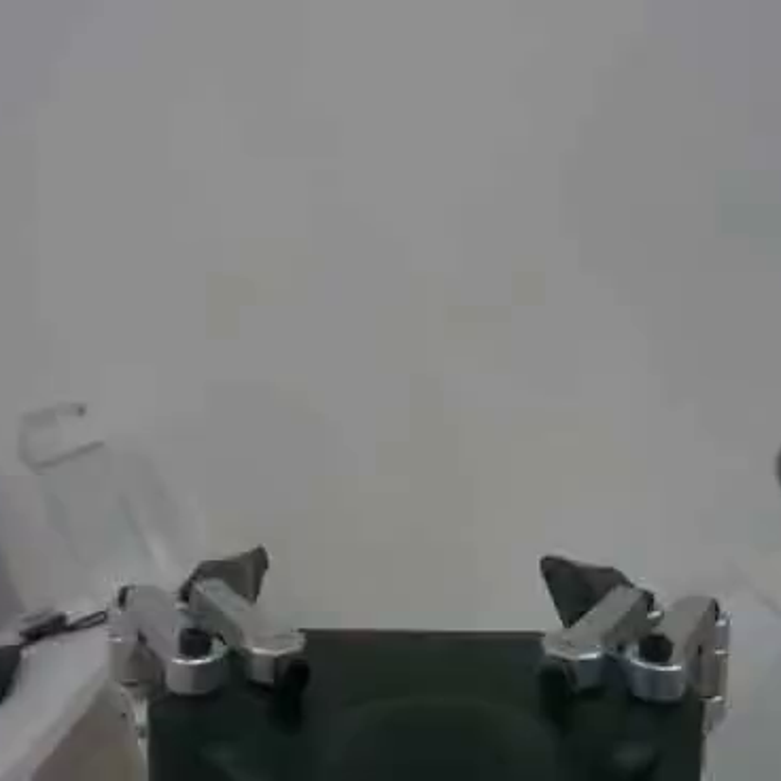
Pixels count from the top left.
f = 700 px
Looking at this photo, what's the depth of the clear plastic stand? 0.692 metres
